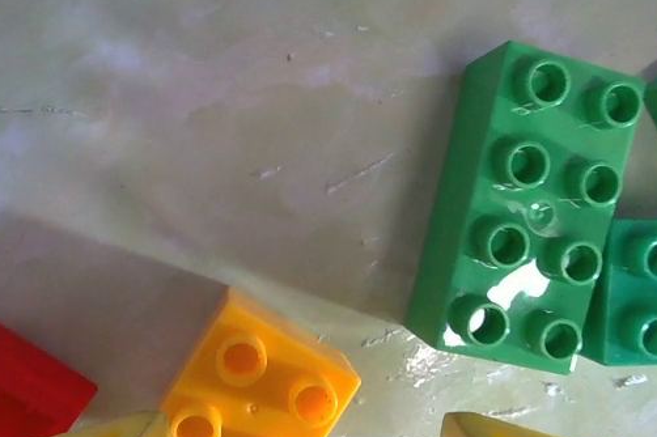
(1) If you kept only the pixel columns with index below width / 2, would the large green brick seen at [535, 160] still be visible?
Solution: No.
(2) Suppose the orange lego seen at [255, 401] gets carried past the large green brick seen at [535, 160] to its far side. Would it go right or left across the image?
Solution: Right.
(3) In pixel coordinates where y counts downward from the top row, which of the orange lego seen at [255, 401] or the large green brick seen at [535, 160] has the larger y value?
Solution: The orange lego.
